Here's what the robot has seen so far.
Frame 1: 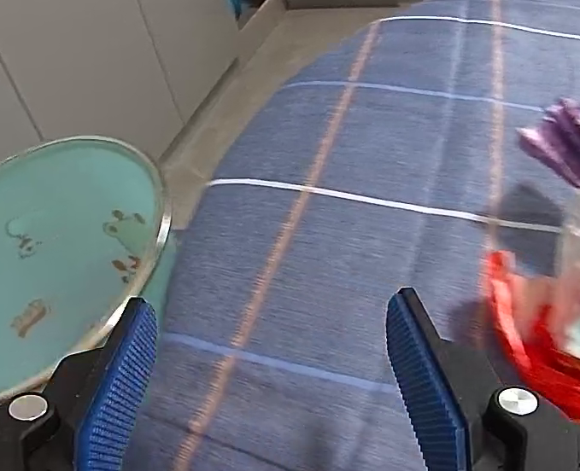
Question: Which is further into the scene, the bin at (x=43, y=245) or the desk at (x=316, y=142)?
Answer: The bin

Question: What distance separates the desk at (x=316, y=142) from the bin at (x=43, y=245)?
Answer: 269 millimetres

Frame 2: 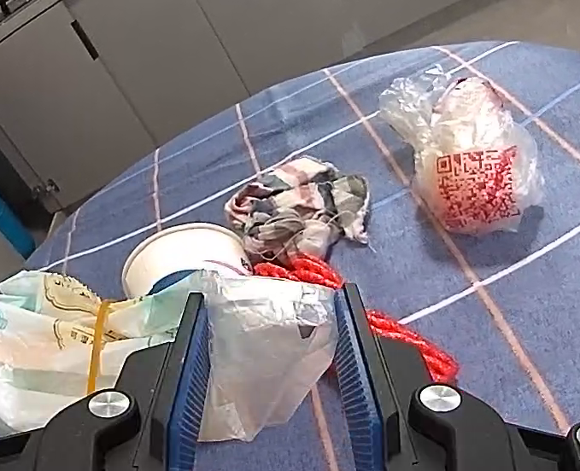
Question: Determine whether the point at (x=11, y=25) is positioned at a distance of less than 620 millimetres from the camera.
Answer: No

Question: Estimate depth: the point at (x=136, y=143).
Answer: 1820 millimetres

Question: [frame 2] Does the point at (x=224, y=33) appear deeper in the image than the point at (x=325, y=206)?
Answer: Yes

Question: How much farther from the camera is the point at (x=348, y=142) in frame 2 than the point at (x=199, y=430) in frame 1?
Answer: 199 millimetres

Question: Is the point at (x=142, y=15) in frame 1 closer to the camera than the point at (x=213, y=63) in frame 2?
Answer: Yes

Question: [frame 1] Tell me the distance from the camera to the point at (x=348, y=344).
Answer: 195 millimetres

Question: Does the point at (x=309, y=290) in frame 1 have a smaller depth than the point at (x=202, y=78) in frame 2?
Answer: Yes

